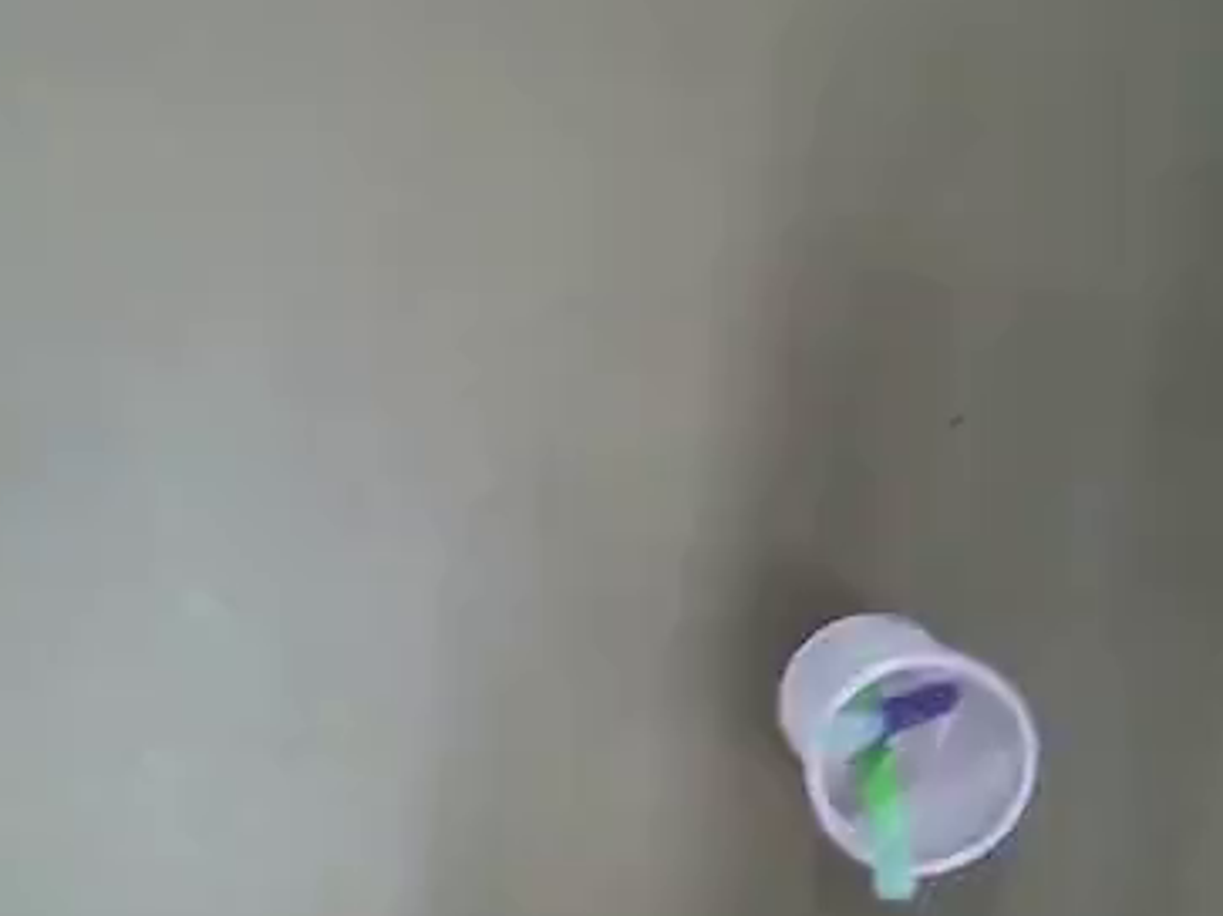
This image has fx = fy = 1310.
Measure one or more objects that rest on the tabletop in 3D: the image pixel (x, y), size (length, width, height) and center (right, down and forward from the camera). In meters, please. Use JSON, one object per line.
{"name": "white plastic cup", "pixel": [968, 776], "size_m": [0.099, 0.090, 0.093], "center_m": [0.121, 0.117, 0.552]}

